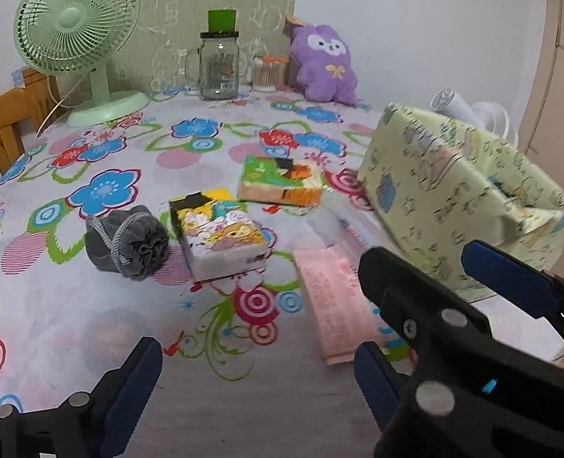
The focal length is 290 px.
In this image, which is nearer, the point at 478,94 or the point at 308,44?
the point at 308,44

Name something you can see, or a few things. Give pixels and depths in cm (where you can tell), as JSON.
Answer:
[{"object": "cartoon-printed tissue pack", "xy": [220, 236], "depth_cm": 18.7}, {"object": "grey mesh puff", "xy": [128, 241]}]

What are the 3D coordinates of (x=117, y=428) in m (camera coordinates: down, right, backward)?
(0.055, -0.046, -0.057)

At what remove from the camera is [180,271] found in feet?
0.634

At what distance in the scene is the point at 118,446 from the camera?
54mm

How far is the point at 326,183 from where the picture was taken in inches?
12.02

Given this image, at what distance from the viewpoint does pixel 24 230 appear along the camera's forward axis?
206mm

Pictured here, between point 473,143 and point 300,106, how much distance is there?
0.338 meters

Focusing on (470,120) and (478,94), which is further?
(478,94)

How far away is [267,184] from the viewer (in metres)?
0.250

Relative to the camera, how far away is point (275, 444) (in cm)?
11.5

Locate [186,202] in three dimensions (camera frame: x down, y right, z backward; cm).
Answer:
(-2.1, -7.2, -21.3)

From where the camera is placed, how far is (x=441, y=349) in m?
0.056

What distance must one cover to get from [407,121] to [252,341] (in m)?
0.200

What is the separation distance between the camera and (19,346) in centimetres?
12.3

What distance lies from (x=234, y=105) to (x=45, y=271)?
0.431 m

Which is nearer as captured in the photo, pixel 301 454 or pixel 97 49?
pixel 301 454
